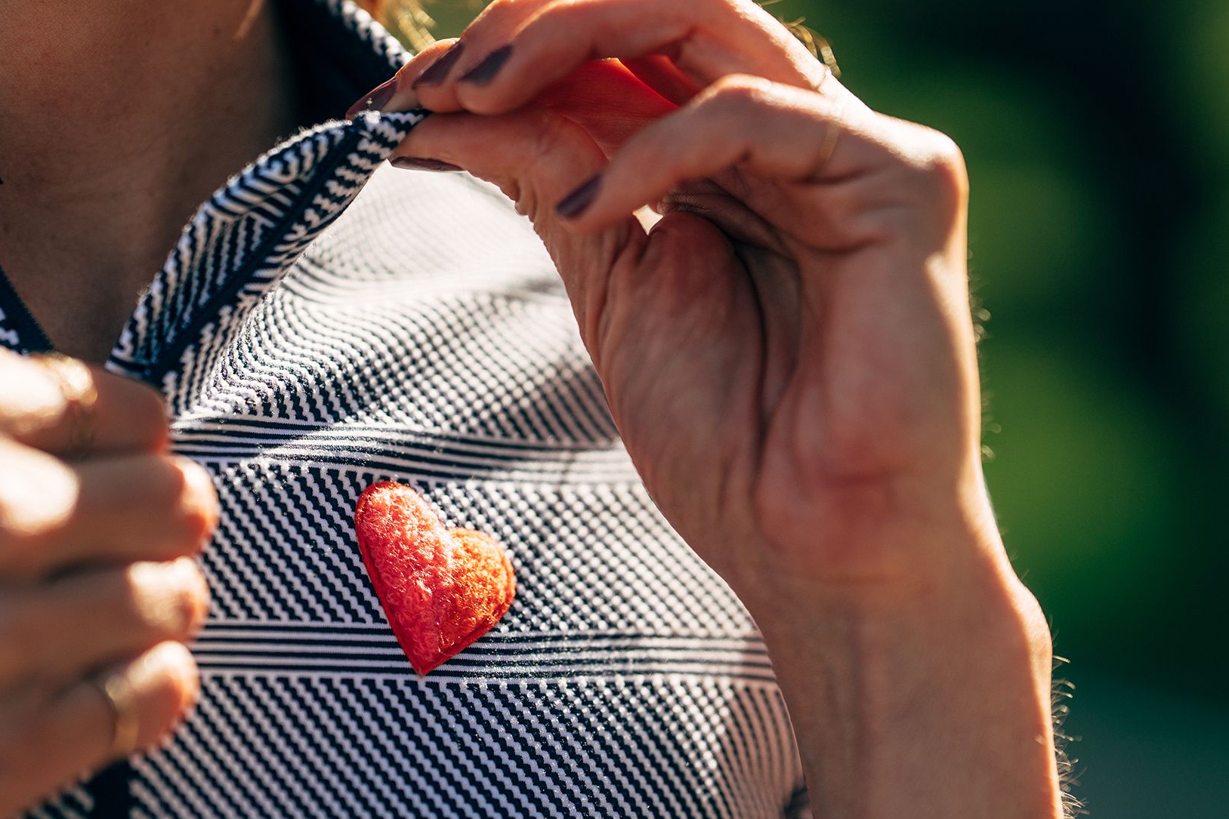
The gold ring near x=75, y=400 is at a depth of 348 mm.
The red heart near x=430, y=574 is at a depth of 417 mm.
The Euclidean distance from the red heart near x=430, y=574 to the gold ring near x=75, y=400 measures 99 mm.
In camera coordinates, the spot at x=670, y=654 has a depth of 442 mm.
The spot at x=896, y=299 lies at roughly 405 mm from the camera.
